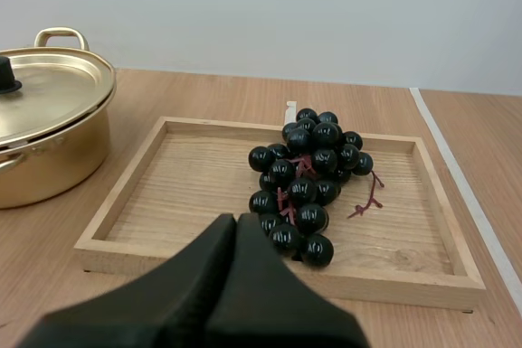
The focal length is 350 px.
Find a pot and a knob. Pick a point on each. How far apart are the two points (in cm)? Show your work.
Pot: at (50, 94), depth ≈ 28.1 cm
Knob: at (1, 81), depth ≈ 27.1 cm
Offset across the image ≈ 3.4 cm
Depth offset = 28.1 − 27.1 = 1.0 cm
Straight-line distance = √(offset across the image² + depth offset²) = √(3.4² + 1.0²) = 3.5 cm
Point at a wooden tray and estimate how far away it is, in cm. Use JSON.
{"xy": [403, 252], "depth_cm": 25.0}
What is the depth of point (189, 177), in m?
0.305
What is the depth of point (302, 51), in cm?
45.5
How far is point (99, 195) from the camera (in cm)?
29.4
